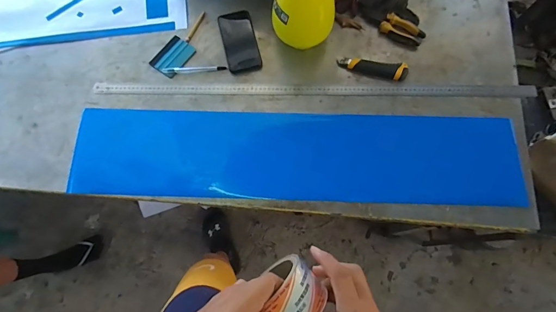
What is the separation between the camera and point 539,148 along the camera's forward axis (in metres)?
0.800

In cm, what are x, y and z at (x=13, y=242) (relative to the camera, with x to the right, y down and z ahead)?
(-112.1, 36.8, 141.9)

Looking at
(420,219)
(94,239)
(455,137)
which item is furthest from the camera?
(94,239)

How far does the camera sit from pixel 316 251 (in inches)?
15.21

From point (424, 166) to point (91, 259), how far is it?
1285 millimetres

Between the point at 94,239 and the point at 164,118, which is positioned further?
the point at 94,239

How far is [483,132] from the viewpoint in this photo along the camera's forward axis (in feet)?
2.448

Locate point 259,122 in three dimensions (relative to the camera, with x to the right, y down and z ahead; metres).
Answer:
(-0.043, -0.079, 0.794)

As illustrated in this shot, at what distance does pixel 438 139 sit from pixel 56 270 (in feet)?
4.721

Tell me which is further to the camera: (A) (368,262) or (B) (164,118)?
(A) (368,262)

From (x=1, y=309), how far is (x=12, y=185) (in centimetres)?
92.9

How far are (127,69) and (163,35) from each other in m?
0.122

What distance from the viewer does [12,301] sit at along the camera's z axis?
1305 mm

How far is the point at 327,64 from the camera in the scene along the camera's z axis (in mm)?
802

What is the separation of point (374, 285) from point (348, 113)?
0.861m

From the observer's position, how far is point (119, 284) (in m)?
1.339

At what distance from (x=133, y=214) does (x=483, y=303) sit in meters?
1.451

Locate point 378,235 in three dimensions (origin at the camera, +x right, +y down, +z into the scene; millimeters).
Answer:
(422, 333, 1397)

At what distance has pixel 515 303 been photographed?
4.413 ft

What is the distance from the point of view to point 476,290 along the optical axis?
52.21 inches

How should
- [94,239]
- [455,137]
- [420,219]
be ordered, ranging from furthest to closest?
[94,239] → [455,137] → [420,219]

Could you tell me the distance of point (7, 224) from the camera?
55.84 inches
